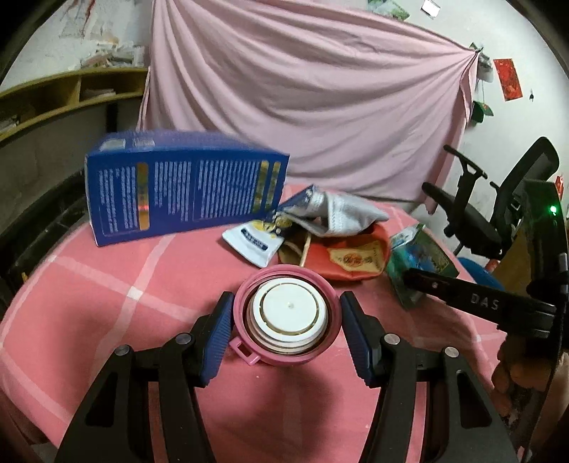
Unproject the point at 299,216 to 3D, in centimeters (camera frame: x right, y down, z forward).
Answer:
(1.2, -2.0, 18.5)

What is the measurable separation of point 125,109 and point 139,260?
4.499 feet

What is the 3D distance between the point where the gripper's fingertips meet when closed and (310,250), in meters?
0.049

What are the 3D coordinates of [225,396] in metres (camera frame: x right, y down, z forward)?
(-0.031, 0.080, 0.088)

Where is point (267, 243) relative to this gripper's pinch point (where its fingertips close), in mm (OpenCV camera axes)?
(-15, -33, 54)

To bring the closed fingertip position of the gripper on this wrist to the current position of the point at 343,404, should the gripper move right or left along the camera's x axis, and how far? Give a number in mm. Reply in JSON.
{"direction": "right", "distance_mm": 33}

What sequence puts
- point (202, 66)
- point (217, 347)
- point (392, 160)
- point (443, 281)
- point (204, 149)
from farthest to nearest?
point (392, 160), point (202, 66), point (204, 149), point (443, 281), point (217, 347)

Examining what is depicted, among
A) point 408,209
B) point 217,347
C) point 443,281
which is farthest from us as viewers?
point 408,209

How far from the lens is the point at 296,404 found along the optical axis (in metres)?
0.093

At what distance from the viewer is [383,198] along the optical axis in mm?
1196

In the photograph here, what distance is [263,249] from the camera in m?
0.179

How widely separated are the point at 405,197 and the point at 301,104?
0.811 metres

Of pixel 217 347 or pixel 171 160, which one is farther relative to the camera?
pixel 171 160

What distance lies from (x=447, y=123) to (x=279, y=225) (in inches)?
52.56

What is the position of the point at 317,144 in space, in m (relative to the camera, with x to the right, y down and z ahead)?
(0.159, -0.475, 0.999)

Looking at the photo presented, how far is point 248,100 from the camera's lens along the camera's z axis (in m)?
0.867

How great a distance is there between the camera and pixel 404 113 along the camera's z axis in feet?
2.871

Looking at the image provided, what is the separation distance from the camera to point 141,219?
0.143 metres

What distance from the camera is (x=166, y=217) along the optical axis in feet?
0.516

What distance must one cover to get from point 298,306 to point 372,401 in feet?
0.264

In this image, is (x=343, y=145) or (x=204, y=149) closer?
(x=204, y=149)

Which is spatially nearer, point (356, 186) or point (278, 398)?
point (278, 398)

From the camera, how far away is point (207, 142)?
17.4cm

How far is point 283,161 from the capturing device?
20.5 centimetres

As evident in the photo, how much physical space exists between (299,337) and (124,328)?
0.103m

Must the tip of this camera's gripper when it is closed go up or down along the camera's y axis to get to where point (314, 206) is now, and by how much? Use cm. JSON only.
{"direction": "up", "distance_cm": 6.2}

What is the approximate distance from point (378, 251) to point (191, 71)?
1.120 m
